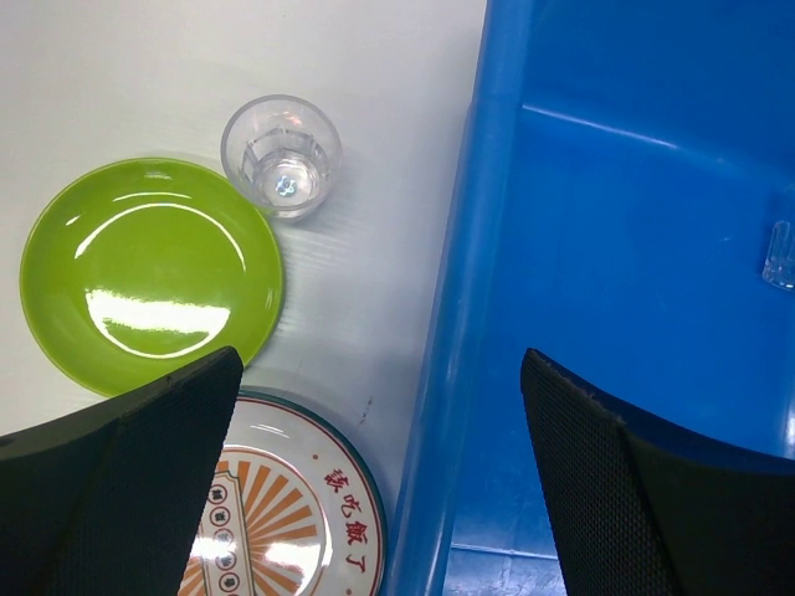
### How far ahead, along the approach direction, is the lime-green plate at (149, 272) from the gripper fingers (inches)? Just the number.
5.0

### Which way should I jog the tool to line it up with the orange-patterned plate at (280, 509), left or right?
left

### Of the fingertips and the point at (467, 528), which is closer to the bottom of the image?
The point at (467, 528).

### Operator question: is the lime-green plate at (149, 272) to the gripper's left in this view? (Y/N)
Y.

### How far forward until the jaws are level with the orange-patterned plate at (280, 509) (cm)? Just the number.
1.3

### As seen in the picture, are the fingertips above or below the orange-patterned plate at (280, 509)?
Above.

